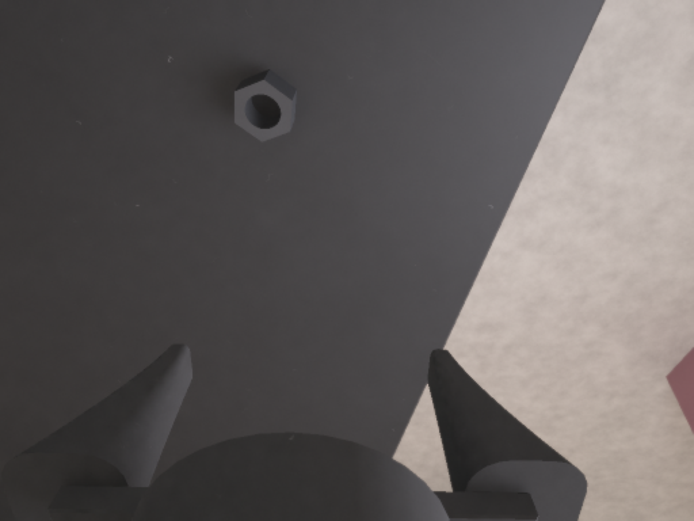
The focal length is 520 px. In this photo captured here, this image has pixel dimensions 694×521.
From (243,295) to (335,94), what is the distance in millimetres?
180

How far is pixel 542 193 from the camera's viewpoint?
138.4 cm

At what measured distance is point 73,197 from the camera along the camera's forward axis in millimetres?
363

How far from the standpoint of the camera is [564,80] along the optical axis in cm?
28.6

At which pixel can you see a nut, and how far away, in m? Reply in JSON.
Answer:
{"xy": [258, 120], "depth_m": 0.306}

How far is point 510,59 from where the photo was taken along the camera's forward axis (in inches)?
11.08

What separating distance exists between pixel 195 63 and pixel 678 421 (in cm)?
222.8

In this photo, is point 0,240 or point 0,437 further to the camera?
point 0,437

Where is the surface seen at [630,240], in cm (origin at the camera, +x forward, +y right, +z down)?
(145.7, 79.0, -5.5)

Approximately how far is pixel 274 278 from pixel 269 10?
0.621 ft

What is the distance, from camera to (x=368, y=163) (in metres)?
0.33

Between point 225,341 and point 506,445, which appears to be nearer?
point 506,445

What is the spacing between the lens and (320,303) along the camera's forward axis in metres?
0.41

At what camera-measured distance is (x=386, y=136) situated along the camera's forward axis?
0.32m

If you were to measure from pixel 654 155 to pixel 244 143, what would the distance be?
1.28 m

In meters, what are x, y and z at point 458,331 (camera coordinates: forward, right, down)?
(1.738, 0.371, 0.236)

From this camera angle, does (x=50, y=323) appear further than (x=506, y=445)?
Yes

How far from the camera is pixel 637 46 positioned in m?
1.14
